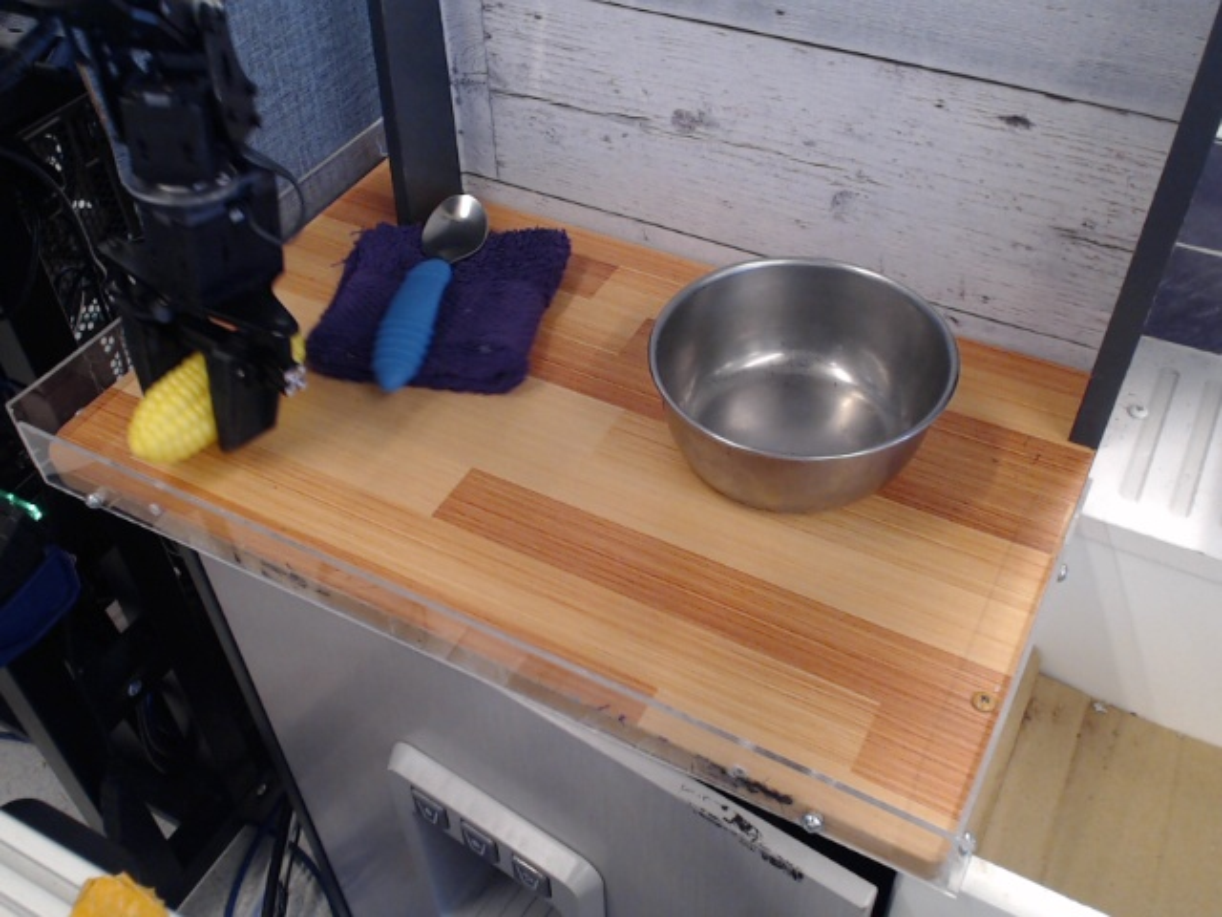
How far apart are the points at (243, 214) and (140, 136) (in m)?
0.048
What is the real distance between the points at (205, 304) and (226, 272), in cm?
1.6
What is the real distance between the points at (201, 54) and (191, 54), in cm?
0.3
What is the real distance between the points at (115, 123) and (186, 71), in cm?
3.1
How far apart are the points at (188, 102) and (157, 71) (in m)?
0.027
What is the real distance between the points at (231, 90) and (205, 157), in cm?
2.6
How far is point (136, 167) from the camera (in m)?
0.419
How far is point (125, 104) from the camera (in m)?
0.405
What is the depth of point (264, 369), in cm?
45.2
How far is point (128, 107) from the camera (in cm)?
40.6
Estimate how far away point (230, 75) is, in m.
0.419
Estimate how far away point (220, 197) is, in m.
0.427
